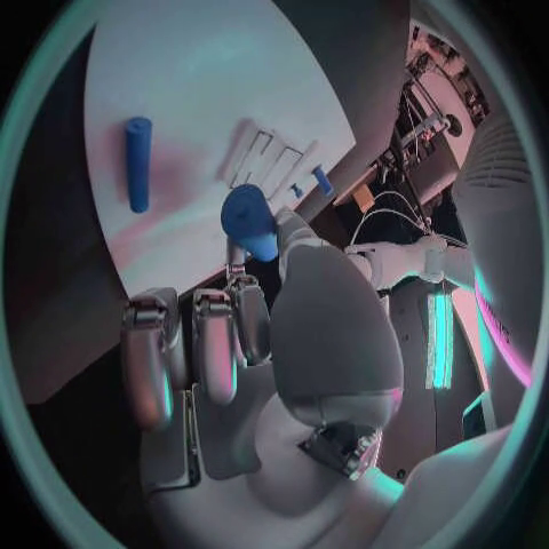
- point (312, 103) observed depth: 5 inches
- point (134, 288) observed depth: 6 inches
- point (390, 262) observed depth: 14 inches
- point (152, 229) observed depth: 5 inches
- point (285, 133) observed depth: 5 inches
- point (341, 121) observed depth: 7 inches
